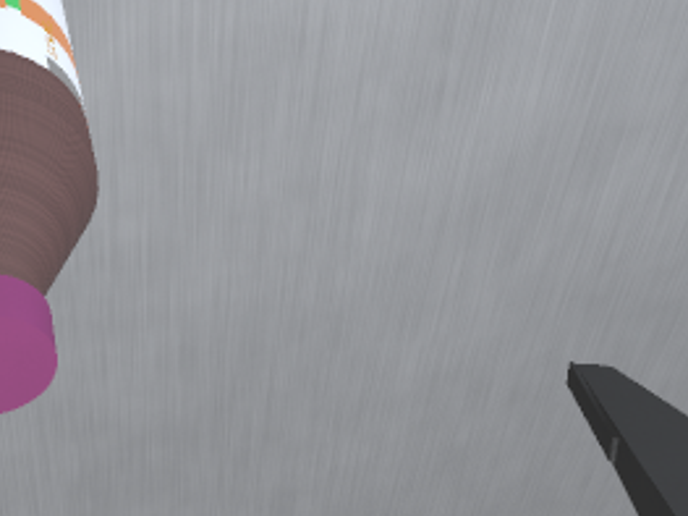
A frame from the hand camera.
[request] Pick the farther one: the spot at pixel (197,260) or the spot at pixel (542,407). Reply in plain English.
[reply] The more distant is the spot at pixel (542,407).
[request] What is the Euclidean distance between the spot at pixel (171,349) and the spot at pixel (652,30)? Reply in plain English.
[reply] Best guess: 27.5 cm.
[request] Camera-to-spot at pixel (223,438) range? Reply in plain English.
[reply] Around 57.2 cm.
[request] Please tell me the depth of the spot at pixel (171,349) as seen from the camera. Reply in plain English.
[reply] 51.4 cm from the camera.
